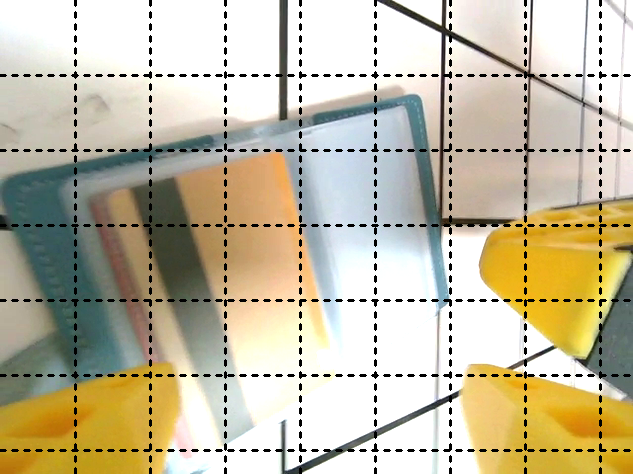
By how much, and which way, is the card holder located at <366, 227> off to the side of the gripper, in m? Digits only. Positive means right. 0.019
